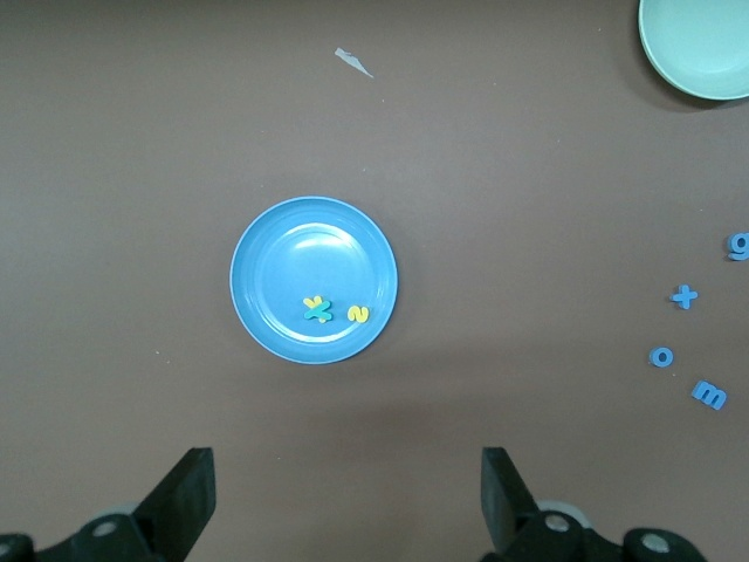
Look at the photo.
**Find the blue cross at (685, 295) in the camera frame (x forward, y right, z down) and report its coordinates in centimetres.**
(54.6, 37.3, 1.1)

